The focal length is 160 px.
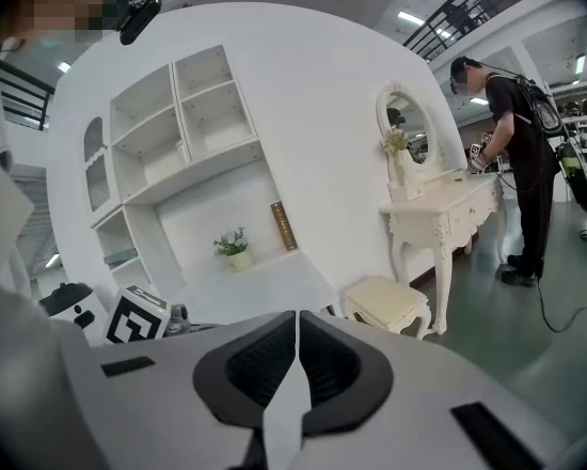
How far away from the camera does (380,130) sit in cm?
88.1

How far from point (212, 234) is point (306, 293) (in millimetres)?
665

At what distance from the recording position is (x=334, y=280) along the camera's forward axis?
3.136ft

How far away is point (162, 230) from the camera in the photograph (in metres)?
0.783

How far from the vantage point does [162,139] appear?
0.683m

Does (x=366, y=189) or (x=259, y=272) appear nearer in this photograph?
(x=259, y=272)

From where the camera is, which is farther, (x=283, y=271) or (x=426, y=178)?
(x=426, y=178)

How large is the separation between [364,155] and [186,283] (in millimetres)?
1315

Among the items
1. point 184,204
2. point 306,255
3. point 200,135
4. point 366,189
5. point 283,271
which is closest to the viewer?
point 283,271

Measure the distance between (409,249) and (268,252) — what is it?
973mm

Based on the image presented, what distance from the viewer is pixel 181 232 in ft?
2.640

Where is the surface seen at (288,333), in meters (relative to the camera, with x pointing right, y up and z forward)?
(-0.004, -0.065, 0.097)

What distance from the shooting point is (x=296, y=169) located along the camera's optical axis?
0.828 m

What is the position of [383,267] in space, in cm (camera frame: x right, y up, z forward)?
(62.2, -22.6, 101.3)

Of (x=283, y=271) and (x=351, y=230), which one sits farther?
(x=351, y=230)

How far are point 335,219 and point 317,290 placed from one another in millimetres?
602

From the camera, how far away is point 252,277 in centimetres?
62.2

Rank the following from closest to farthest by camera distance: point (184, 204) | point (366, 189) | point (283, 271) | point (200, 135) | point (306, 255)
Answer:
1. point (283, 271)
2. point (306, 255)
3. point (200, 135)
4. point (184, 204)
5. point (366, 189)

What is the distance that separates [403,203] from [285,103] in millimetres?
902

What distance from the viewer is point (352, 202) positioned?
0.910 m

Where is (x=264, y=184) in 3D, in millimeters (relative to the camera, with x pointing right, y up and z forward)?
(-158, 272, 838)

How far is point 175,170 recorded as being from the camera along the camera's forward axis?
55.3cm

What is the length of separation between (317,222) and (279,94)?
0.778 m
